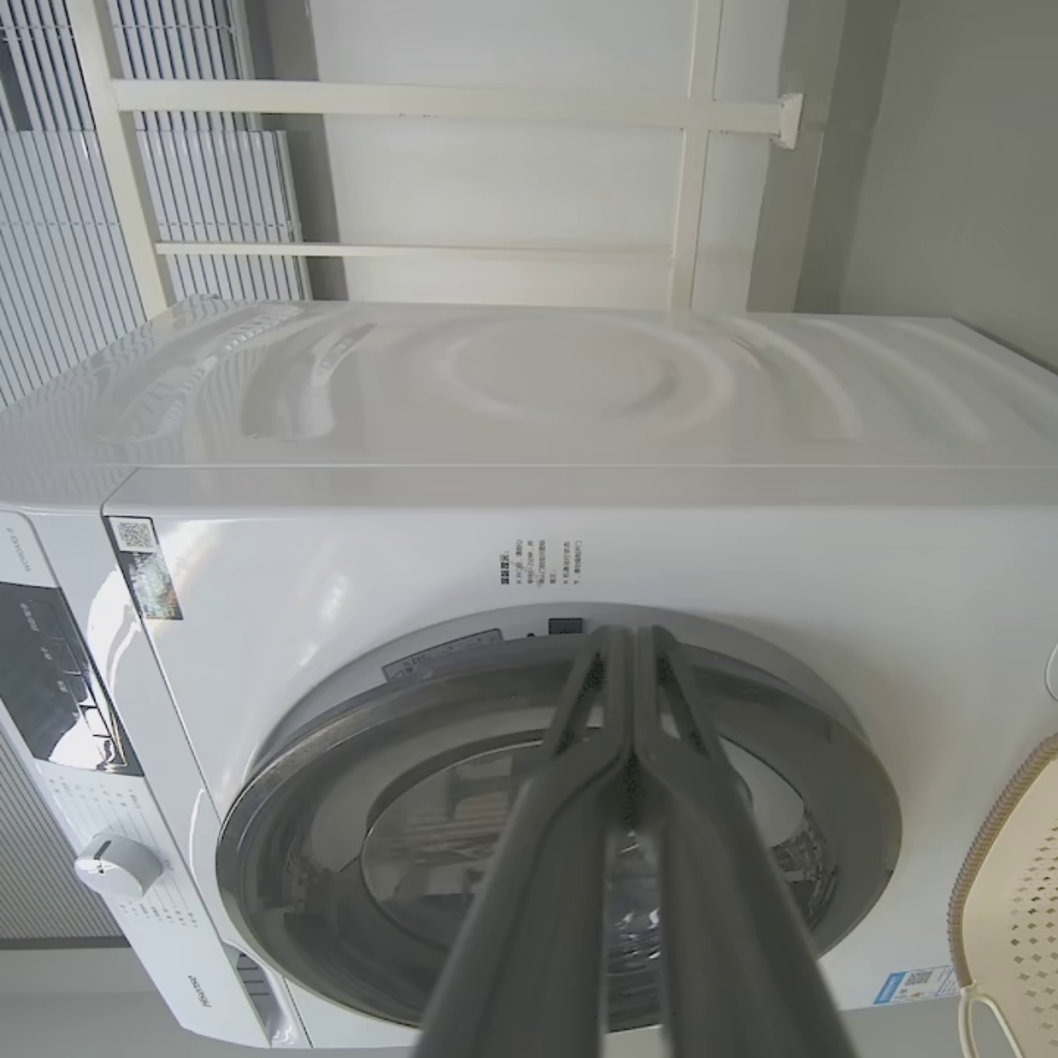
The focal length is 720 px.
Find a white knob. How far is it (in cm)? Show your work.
Position in the image: (119, 864)
Edge pixels: (82, 850), (150, 884)
Span in the image = sqrt((150 - 82)^2 + (884 - 850)^2) = 76 px
Physical span: about 5.4 cm
Distance from the camera = focal length * physical span / span in the image = 720 * 5.4 / 76 = 51.2 cm
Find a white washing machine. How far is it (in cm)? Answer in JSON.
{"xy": [276, 548], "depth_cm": 39.8}
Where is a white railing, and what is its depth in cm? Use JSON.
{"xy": [694, 112], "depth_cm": 110.9}
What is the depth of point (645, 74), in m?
1.125
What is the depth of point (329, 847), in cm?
49.6
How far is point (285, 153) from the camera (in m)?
1.160
